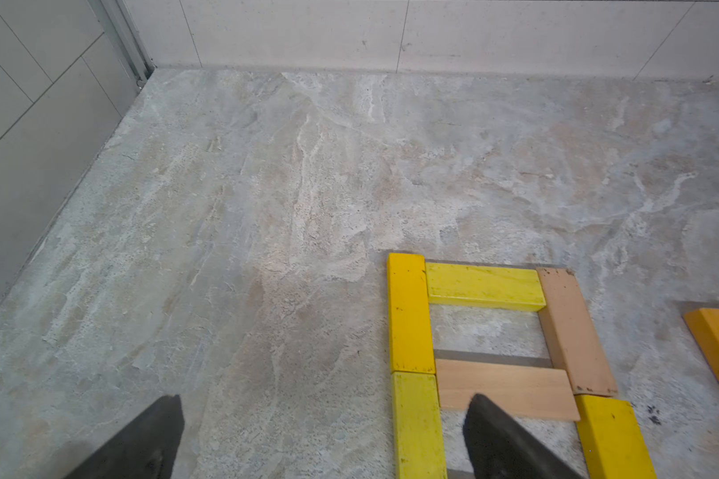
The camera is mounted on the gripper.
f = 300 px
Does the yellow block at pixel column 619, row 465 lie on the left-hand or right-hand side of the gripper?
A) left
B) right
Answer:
B)
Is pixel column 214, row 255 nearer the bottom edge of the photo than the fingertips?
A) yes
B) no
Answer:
B)
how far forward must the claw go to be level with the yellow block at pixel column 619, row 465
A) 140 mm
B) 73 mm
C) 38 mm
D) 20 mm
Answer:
C)
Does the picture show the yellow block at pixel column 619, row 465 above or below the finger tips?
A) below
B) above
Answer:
A)
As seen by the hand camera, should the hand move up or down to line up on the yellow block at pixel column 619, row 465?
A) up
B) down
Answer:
B)
